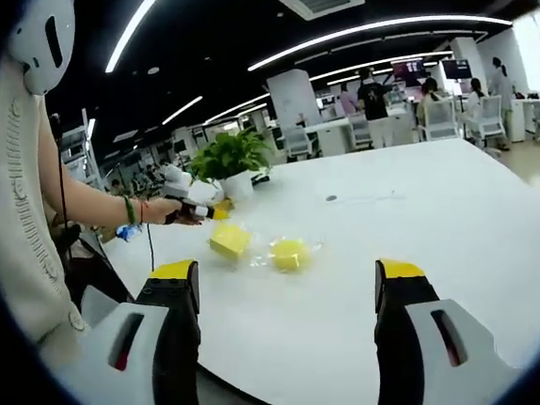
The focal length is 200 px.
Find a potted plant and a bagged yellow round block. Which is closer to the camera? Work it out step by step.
Potted plant: pixel (227, 161), depth ≈ 76.9 cm
Bagged yellow round block: pixel (290, 254), depth ≈ 38.4 cm
Comparison: 38.4 < 76.9
Closer to the camera: bagged yellow round block
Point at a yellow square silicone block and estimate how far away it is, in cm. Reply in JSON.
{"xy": [230, 240], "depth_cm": 46.4}
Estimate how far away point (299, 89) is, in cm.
532.1
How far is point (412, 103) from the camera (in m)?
2.643
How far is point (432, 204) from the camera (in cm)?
41.6
